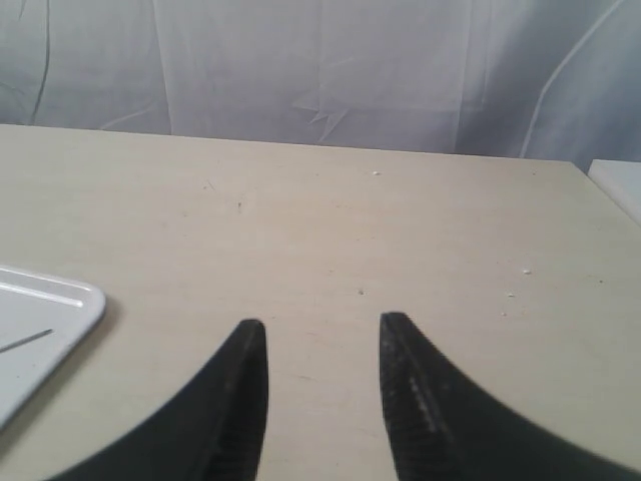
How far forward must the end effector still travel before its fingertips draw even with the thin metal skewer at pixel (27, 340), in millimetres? 202
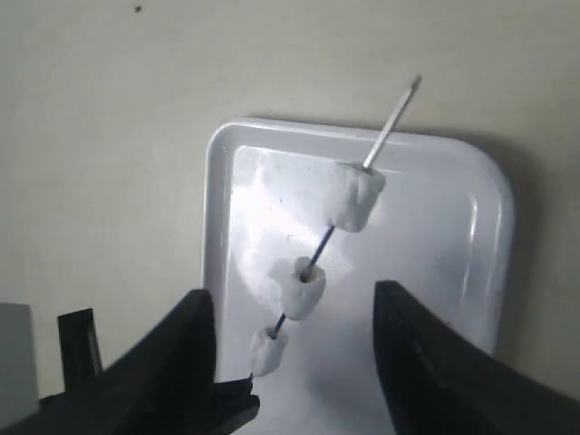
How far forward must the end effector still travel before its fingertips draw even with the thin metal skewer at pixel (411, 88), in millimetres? 119
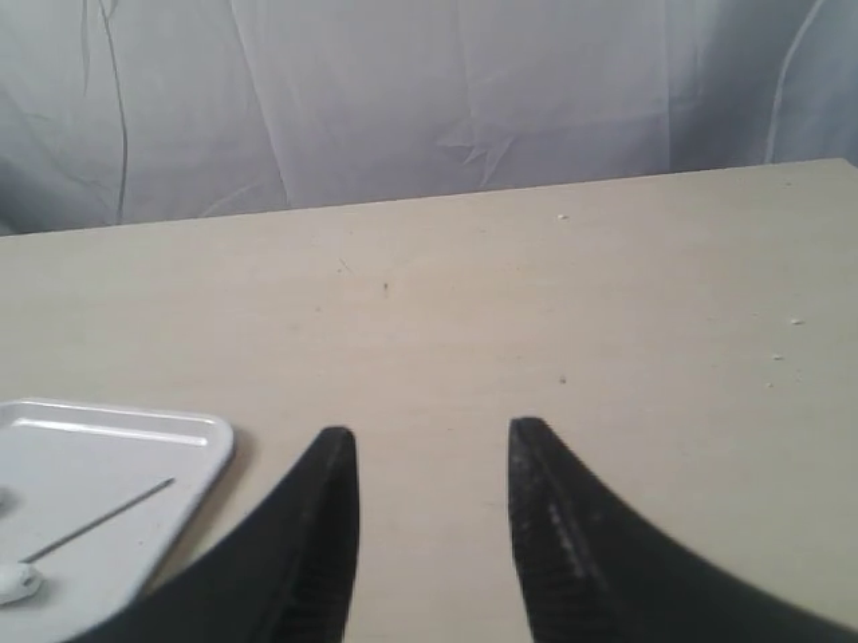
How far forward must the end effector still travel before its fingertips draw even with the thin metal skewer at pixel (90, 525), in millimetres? 194
